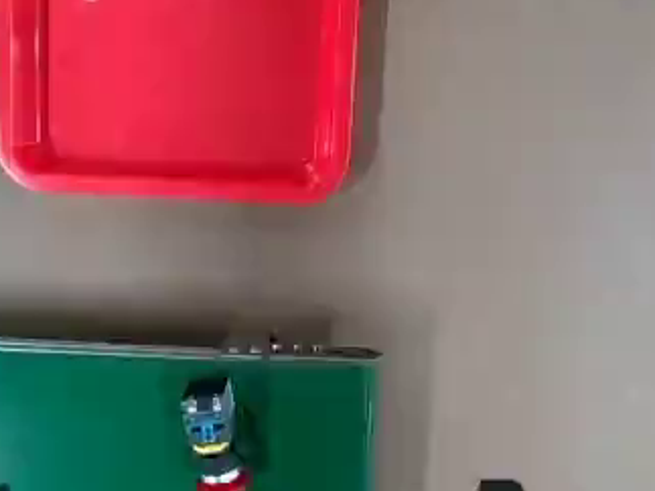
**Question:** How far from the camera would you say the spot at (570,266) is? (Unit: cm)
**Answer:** approx. 62.3 cm

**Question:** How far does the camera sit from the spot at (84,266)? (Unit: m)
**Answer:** approx. 0.618 m

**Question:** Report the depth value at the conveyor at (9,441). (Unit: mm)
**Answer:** approx. 570 mm

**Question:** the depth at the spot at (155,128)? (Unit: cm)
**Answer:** approx. 59.6 cm

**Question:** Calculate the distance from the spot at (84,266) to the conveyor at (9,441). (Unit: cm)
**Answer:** approx. 14.1 cm

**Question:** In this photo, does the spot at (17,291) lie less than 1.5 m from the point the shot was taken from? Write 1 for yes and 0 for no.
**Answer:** 1

